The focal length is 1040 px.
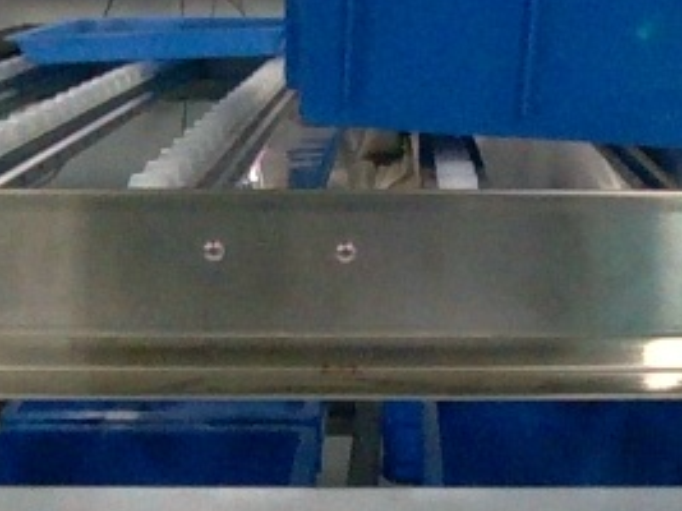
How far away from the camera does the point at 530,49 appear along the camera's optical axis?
0.57m

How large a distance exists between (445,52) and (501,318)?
183 millimetres

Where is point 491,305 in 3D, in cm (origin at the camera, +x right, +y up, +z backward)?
(6.8, -2.3, -46.5)

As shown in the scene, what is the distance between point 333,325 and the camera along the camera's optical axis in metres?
0.47

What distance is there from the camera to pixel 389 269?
46.1 cm

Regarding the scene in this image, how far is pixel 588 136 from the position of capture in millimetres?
595

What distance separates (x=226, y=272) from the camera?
46.6 cm

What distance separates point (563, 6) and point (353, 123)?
0.13 m

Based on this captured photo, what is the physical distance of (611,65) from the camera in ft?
1.89

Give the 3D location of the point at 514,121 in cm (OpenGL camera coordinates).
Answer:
(10.0, 7.7, -59.3)

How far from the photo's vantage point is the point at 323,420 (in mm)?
1086

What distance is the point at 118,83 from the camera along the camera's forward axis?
3.491 feet

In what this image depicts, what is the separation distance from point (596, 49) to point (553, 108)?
0.132 ft

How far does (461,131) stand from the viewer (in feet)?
1.96

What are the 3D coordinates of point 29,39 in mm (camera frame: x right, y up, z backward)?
(-338, 235, -1173)

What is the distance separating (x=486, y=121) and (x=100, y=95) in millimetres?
515
